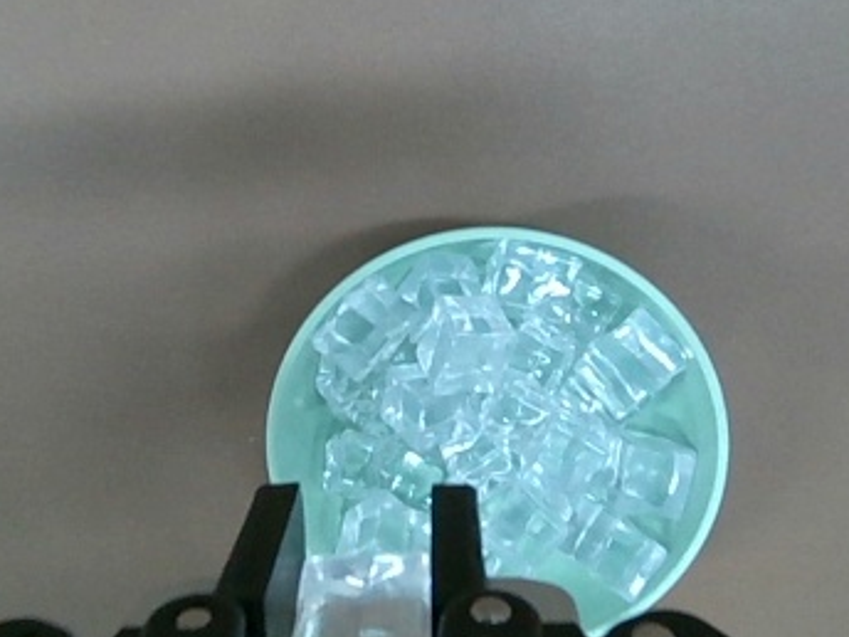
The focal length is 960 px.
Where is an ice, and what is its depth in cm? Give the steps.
Location: (628, 364)
Edges: (581, 404), (665, 331)
Size in the image = sqrt((665 - 581)^2 + (404 - 331)^2) = 111 px
Real size: about 3.4 cm
Distance = focal length * real size / size in the image = 960 * 3.4 / 111 = 29.4 cm
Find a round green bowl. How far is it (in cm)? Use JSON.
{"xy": [687, 413], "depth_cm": 28.1}
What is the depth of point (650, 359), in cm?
28.2
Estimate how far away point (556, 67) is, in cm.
30.9
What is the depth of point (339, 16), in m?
0.31
